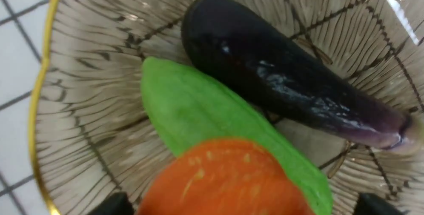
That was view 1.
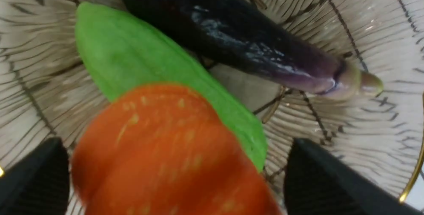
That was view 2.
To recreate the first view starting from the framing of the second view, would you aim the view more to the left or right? left
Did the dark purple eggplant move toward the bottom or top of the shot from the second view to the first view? bottom
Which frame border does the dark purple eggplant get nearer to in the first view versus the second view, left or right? right
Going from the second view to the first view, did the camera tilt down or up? up
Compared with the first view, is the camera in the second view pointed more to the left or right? right
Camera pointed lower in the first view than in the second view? no
